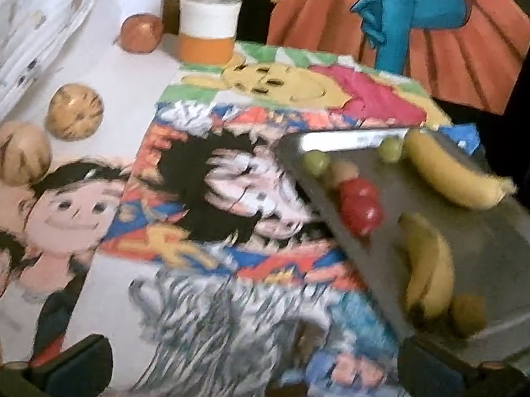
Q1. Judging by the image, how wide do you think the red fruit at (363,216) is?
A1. 32mm.

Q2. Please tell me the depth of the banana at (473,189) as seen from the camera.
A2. 359mm.

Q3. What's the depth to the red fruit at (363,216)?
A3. 324mm.

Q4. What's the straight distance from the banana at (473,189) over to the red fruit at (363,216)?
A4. 120mm.

